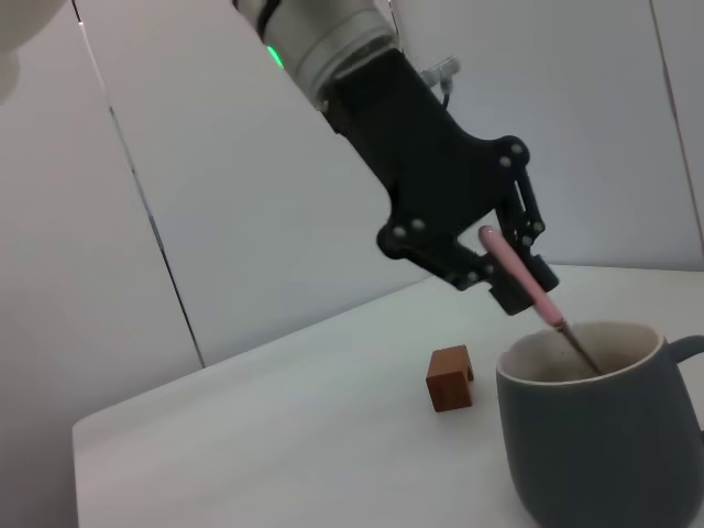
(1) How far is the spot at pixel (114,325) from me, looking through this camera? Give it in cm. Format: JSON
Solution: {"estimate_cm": 85.6}
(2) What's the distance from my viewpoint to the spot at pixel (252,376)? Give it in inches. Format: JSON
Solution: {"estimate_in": 29.9}
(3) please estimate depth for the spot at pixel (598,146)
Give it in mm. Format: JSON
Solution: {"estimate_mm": 724}
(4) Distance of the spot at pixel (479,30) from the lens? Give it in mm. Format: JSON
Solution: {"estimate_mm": 817}
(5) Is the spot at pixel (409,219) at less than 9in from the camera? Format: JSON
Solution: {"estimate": false}
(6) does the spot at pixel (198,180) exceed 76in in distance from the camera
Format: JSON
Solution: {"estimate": false}
